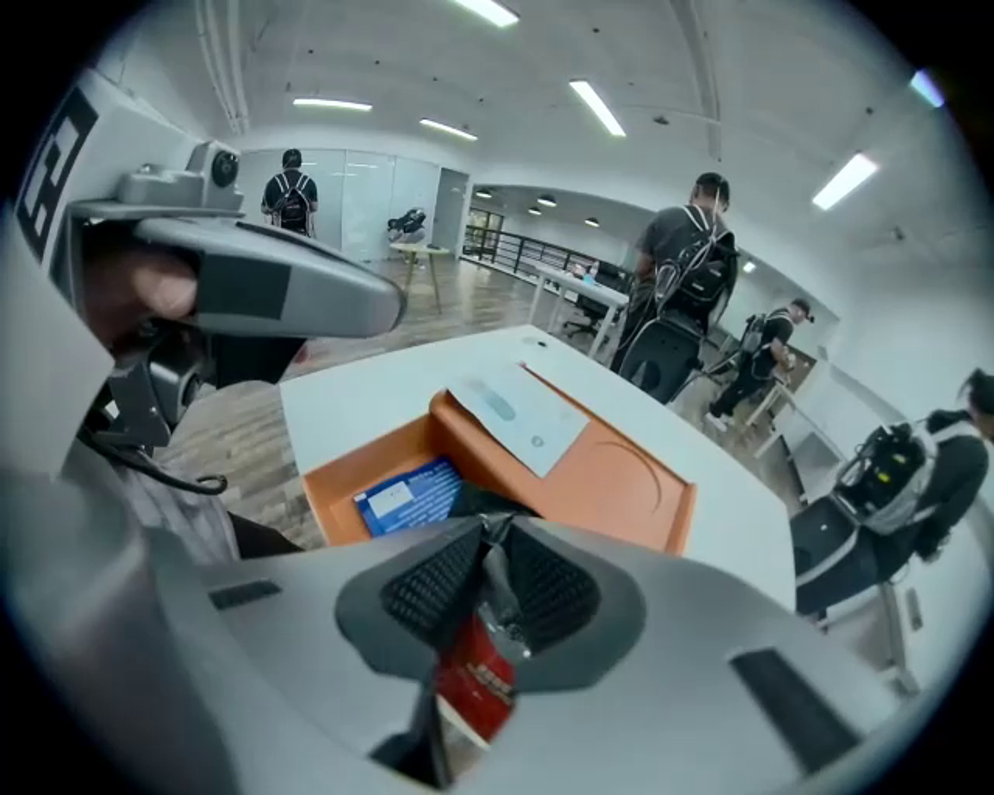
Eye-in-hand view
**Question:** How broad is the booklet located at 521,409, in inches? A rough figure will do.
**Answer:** 5 in

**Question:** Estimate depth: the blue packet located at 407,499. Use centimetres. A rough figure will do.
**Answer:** 19 cm

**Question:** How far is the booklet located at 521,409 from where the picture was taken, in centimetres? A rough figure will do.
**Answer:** 22 cm

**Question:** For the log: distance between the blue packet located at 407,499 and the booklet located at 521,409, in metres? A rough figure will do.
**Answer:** 0.13 m

